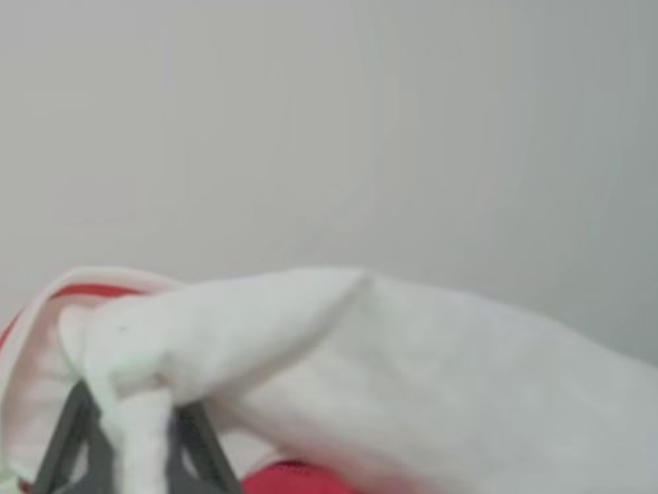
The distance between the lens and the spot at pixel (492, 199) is 508 millimeters.
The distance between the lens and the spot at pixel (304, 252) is 465 millimeters.
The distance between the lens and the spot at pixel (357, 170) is 466 millimeters.
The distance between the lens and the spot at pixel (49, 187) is 389 millimeters.
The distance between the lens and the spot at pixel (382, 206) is 479 millimeters.
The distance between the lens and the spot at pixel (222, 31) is 407 millimeters.
